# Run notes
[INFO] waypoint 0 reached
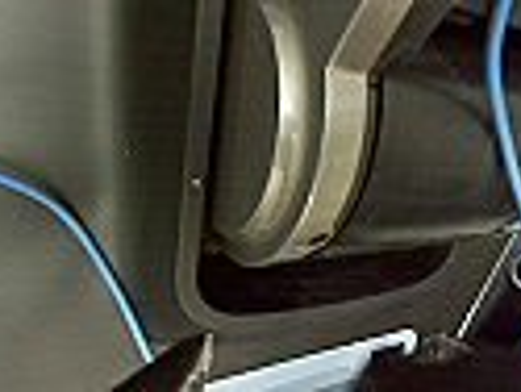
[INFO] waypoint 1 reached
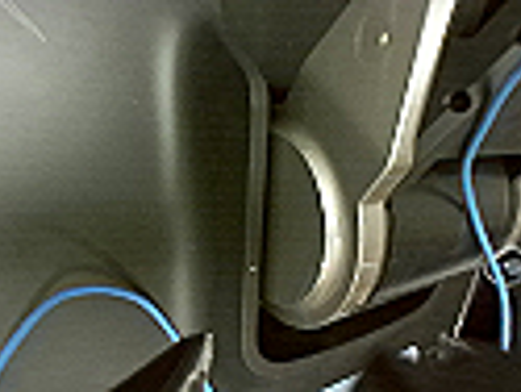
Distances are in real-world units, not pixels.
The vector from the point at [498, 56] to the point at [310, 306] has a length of 135 millimeters.
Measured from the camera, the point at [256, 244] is 206 millimeters away.
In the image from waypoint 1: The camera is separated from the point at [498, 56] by 137 millimeters.
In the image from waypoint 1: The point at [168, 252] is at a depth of 215 millimeters.
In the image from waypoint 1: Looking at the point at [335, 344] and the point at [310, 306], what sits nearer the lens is the point at [310, 306].
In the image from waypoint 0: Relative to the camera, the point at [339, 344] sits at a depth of 273 millimeters.
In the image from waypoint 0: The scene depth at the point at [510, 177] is 155 millimeters.
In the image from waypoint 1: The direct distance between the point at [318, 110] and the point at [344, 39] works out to 33 millimeters.
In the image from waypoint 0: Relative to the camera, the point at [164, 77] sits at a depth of 158 millimeters.
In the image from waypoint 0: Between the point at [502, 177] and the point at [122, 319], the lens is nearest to the point at [502, 177].
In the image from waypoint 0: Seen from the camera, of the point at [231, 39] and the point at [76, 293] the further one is the point at [76, 293].
